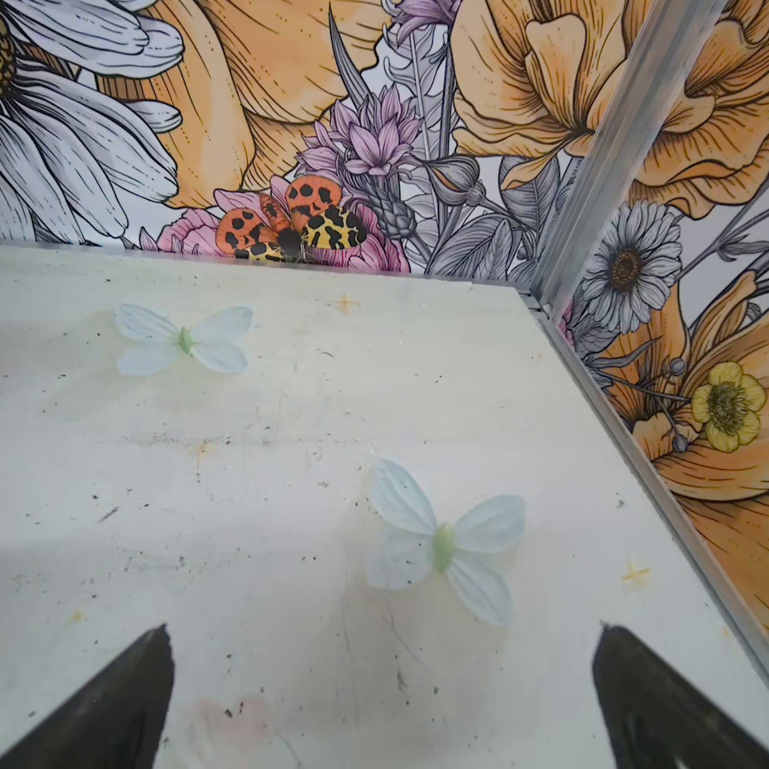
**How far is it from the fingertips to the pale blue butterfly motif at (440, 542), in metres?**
0.171

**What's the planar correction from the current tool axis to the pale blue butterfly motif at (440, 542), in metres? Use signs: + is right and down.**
0.036, 0.098

